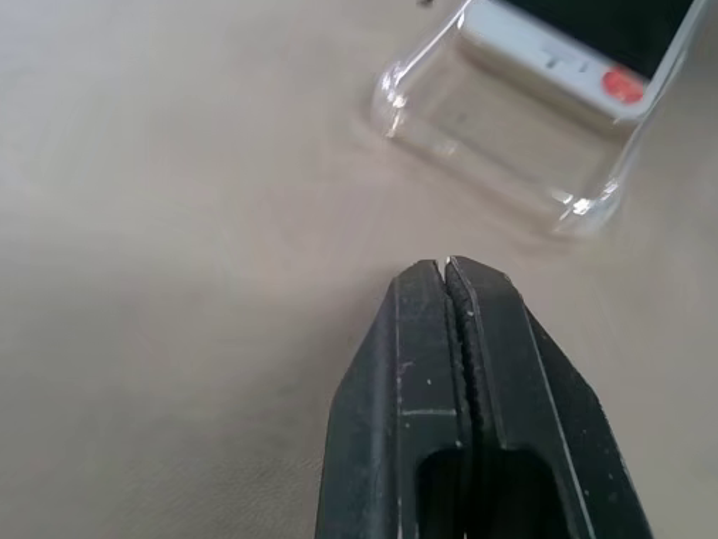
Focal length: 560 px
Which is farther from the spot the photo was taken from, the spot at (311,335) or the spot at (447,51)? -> The spot at (447,51) sits farther back.
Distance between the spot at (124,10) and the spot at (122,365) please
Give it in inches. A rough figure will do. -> Around 3 inches.
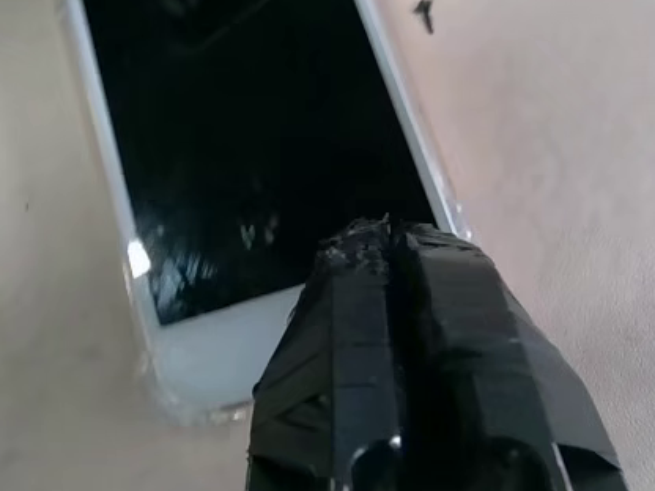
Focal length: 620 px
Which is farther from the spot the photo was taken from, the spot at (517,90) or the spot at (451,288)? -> The spot at (517,90) sits farther back.
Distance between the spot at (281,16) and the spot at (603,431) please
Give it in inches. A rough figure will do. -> Around 3 inches.
